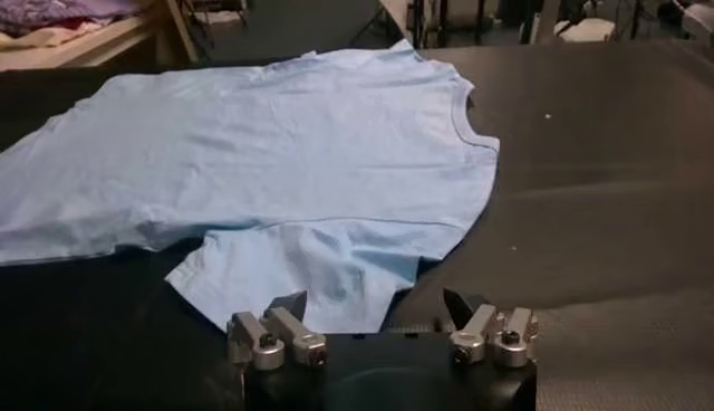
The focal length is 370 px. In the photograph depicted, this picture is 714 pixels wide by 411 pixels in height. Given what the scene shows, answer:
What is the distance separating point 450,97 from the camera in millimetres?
390

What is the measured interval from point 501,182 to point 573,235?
68mm

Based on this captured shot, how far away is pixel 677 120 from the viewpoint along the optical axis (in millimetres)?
332

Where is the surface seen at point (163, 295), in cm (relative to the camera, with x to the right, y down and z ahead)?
(-13.2, 5.6, 24.6)

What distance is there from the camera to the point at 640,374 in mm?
180

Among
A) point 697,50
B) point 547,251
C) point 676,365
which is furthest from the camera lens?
point 697,50

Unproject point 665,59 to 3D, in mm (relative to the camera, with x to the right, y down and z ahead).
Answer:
(353, -176, 421)

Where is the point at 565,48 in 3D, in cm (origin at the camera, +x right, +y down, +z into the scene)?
(26.5, -21.1, 47.0)

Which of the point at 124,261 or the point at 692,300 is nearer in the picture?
the point at 692,300

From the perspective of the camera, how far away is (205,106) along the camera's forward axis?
1.395ft

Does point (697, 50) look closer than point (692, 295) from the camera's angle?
No

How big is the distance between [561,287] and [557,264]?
0.70 inches

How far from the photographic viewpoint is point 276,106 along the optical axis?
408 mm

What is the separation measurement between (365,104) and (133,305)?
281 mm

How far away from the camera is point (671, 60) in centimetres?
41.7

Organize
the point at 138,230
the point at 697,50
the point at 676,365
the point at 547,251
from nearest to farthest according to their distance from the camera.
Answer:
the point at 676,365 < the point at 547,251 < the point at 138,230 < the point at 697,50

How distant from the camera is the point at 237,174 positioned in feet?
1.083

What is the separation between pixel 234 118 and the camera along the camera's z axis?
40.0 centimetres

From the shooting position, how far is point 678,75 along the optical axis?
15.43 inches

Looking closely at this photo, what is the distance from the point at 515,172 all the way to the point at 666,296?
131 millimetres

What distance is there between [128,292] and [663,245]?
356mm

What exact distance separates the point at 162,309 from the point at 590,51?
538 millimetres
